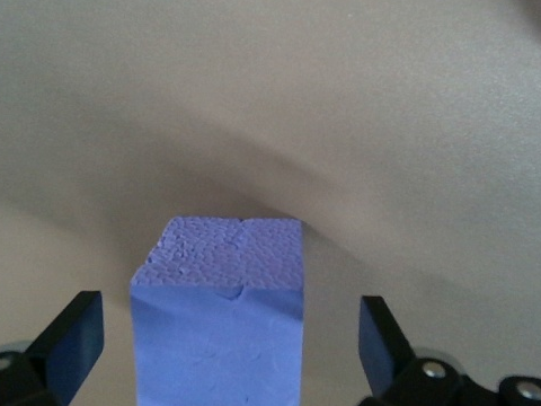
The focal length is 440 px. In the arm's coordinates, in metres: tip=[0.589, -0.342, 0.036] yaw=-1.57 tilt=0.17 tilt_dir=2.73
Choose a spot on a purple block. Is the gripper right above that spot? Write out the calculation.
Purple block: at (219, 328)
Where the gripper would land: (232, 316)
Gap right in the image ~ -0.003 m
Gap up in the image ~ 0.006 m, ignoring height (the point only appears below the landing spot because of the viewpoint)
Image right, in the arm's axes = (cos(yaw), sin(yaw)) = (cos(-1.57), sin(-1.57)) = (0.001, -1.000)
Image up, in the arm's axes = (-sin(yaw), cos(yaw)) = (1.000, 0.001)
Move = gap right * image right + gap up * image up = -0.003 * (0.001, -1.000) + 0.006 * (1.000, 0.001) = (0.006, 0.003) m
Goal = tip + move = (0.589, -0.342) + (0.006, 0.003) = (0.595, -0.339) m
Distance to move = sqrt(0.006**2 + 0.003**2) = 0.007 m
Lined up (within 0.02 m)? 0.007 < 0.02, so yes
